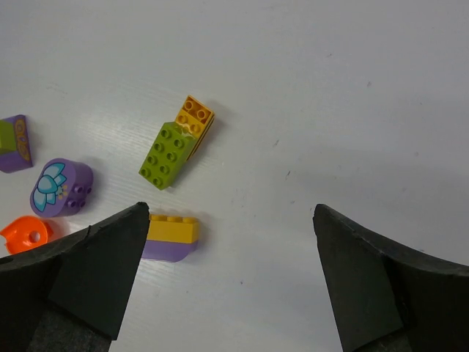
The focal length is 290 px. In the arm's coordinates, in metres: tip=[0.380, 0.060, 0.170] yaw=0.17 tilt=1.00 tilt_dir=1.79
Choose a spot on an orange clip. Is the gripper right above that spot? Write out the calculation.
Orange clip: pixel (28, 232)
Going straight down, the gripper lands at: (248, 210)
Error right in the image ≈ -0.239 m
Error up in the image ≈ -0.026 m
Image right, in the arm's axes = (cos(yaw), sin(yaw)) = (cos(0.17), sin(0.17)) = (0.986, 0.169)
Image up, in the arm's axes = (-sin(yaw), cos(yaw)) = (-0.169, 0.986)
Move = error right × image right + error up × image up = -0.239 × (0.986, 0.169) + (-0.026) × (-0.169, 0.986) = (-0.231, -0.066) m
New position = tip + move = (0.380, 0.060) + (-0.231, -0.066) = (0.149, -0.006) m
Distance to move = √((-0.231)² + (-0.066)²) = 0.240 m
Lined up (within 0.02 m)? 0.240 ≥ 0.02, so no
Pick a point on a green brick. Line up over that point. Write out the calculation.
Green brick: pixel (173, 144)
Going straight down, the gripper lands at: (248, 210)
Error right in the image ≈ -0.070 m
Error up in the image ≈ 0.063 m
Image right, in the arm's axes = (cos(yaw), sin(yaw)) = (cos(0.17), sin(0.17)) = (0.986, 0.169)
Image up, in the arm's axes = (-sin(yaw), cos(yaw)) = (-0.169, 0.986)
Move = error right × image right + error up × image up = -0.070 × (0.986, 0.169) + 0.063 × (-0.169, 0.986) = (-0.080, 0.050) m
New position = tip + move = (0.380, 0.060) + (-0.080, 0.050) = (0.300, 0.110) m
Distance to move = √((-0.080)² + 0.050²) = 0.094 m
Lined up before the move (within 0.02 m)? 0.094 ≥ 0.02, so no
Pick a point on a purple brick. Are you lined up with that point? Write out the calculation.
Purple brick: pixel (64, 185)
Going straight down, the gripper lands at: (248, 210)
Error right in the image ≈ -0.185 m
Error up in the image ≈ 0.025 m
Image right, in the arm's axes = (cos(yaw), sin(yaw)) = (cos(0.17), sin(0.17)) = (0.986, 0.169)
Image up, in the arm's axes = (-sin(yaw), cos(yaw)) = (-0.169, 0.986)
Move = error right × image right + error up × image up = -0.185 × (0.986, 0.169) + 0.025 × (-0.169, 0.986) = (-0.187, -0.007) m
New position = tip + move = (0.380, 0.060) + (-0.187, -0.007) = (0.193, 0.053) m
Distance to move = √((-0.187)² + (-0.007)²) = 0.187 m
Lined up (within 0.02 m)? 0.187 ≥ 0.02, so no
